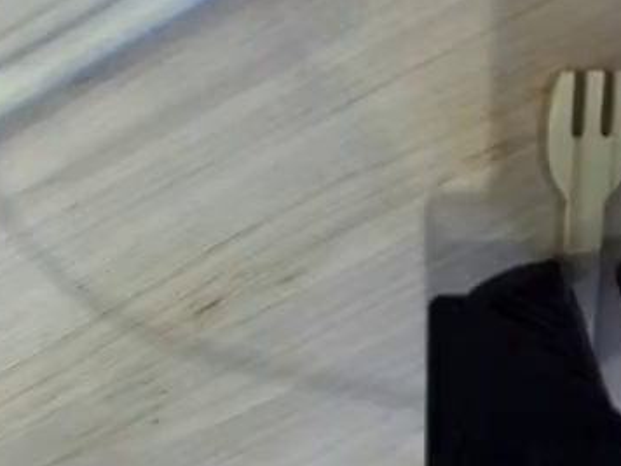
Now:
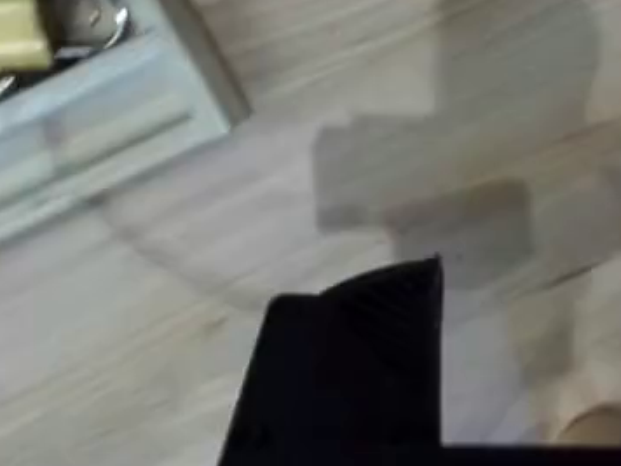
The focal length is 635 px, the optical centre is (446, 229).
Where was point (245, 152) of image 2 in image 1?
[233, 39]
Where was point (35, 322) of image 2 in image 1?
out of view
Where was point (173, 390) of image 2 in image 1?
[157, 396]
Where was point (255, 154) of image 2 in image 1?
[249, 42]
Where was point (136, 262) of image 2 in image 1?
[86, 215]
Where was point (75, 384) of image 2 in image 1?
[22, 389]
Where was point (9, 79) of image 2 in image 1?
out of view
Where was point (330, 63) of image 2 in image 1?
out of view
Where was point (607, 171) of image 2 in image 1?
out of view
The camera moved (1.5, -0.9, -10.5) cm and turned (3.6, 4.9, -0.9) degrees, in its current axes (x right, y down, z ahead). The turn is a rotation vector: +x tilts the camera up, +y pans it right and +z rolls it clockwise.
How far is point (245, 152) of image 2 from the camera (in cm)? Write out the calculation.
Match in image 1: (233, 39)
Lens distortion: small
Without the rotation = (233, 39) rotated by (-3.6, -4.9, 0.9) degrees = (178, 73)
Parallax in y = 73 − 152 = -79 px
Pixels from centre = 73 − 229 = -156 px
Depth = (focal length × move down − pixels from centre × move ahead) / parallax = (635 × (-0.9) − (-156) × (-10.5)) / (-79) = (-571.5 − 1638) / (-79) = -2209.5 / (-79) = 28.0 cm
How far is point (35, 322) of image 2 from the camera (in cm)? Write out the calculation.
Match in image 1: out of view, so can't triangulate
Depth ≈ 29.2 cm
